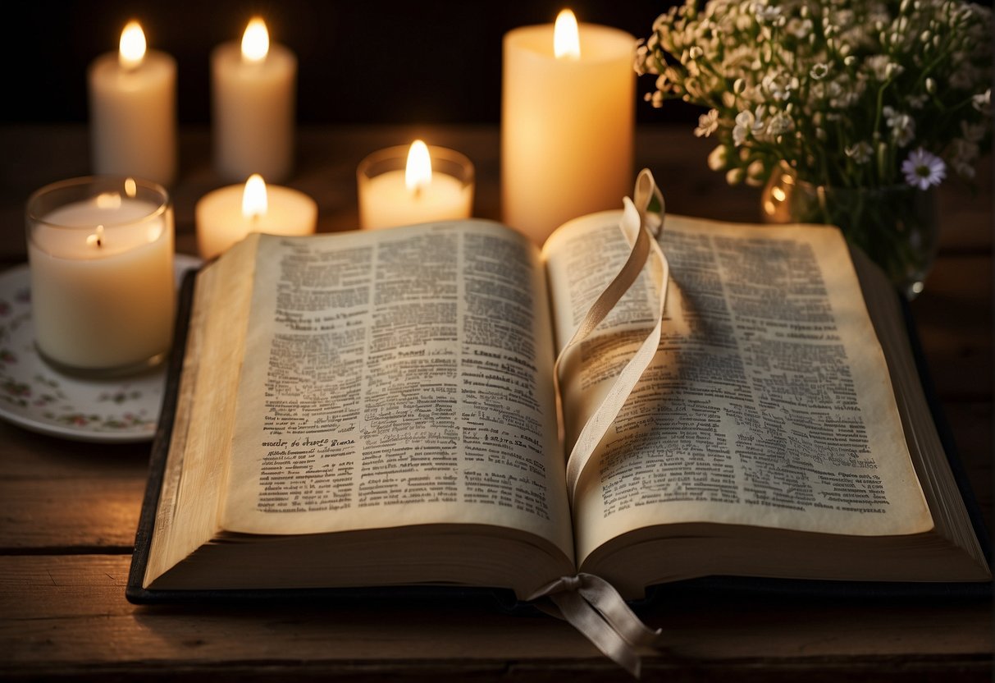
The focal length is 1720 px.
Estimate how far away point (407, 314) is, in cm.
73.1
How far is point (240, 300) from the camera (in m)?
0.748
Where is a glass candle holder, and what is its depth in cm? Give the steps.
Position in the image: (102, 274)
Edge pixels: (98, 176), (106, 375)
Span in pixels = √((106 - 98)² + (375 - 176)²) = 199 px
Physical span ≈ 9.1 cm
Depth = focal length · physical span / span in pixels = 1720 · 9.1 / 199 = 78.7 cm
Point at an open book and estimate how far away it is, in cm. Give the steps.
Position in the image: (477, 444)
Edge pixels: (179, 414), (931, 420)
Span in pixels = √((931 - 179)² + (420 - 414)²) = 752 px
Physical span ≈ 30.1 cm
Depth = focal length · physical span / span in pixels = 1720 · 30.1 / 752 = 68.8 cm
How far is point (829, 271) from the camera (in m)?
0.773
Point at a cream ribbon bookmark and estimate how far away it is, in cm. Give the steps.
Position in the image: (604, 305)
Edge pixels: (571, 500), (652, 174)
Span in pixels = √((652 - 571)² + (500 - 174)²) = 336 px
Physical span ≈ 14.1 cm
Depth = focal length · physical span / span in pixels = 1720 · 14.1 / 336 = 72.2 cm
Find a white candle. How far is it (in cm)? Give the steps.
Position in the image: (565, 126)
Edge pixels: (540, 243), (571, 14)
Span in pixels = √((571 - 540)² + (243 - 14)²) = 231 px
Physical span ≈ 11.9 cm
Depth = focal length · physical span / span in pixels = 1720 · 11.9 / 231 = 88.6 cm
